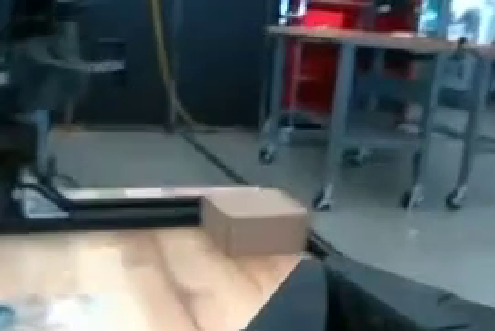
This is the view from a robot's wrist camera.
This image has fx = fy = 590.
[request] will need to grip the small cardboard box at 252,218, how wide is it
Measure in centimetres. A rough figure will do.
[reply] 12 cm.
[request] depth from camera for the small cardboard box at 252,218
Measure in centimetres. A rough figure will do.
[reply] 67 cm.
